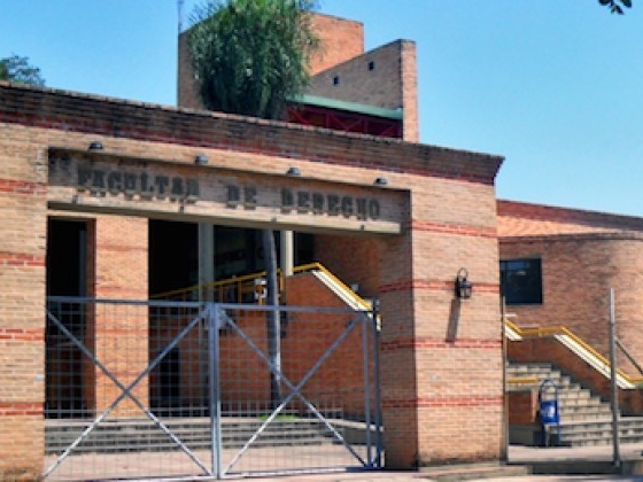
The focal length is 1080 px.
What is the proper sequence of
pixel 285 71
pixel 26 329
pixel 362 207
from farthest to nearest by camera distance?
pixel 285 71, pixel 362 207, pixel 26 329

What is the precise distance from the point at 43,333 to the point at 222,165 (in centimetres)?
354

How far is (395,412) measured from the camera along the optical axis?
17.1 meters

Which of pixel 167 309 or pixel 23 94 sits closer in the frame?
pixel 23 94

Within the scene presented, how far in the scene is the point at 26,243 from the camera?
44.3 ft

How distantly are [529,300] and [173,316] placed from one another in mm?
11036

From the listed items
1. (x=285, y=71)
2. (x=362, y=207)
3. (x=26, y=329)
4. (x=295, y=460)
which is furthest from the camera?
(x=285, y=71)

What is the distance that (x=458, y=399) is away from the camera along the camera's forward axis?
56.6 ft

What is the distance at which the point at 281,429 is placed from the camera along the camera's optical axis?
24546mm

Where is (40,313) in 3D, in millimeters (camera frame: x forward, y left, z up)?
(13507, 3549, -922)

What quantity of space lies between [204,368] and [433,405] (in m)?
14.9

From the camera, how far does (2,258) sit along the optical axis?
13.3 metres

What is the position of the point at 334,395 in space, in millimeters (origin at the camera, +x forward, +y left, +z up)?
(26932, -329, -3859)

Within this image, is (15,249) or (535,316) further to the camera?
(535,316)

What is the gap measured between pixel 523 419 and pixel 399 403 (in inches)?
326

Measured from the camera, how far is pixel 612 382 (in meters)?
18.1

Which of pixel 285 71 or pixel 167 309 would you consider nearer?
pixel 285 71

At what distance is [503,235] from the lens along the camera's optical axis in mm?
35466

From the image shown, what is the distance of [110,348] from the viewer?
2814 cm

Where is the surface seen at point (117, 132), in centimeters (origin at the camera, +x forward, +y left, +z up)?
(1439, 274, 146)

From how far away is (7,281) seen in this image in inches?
523

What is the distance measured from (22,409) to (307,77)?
17736mm

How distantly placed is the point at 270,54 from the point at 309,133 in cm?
1273
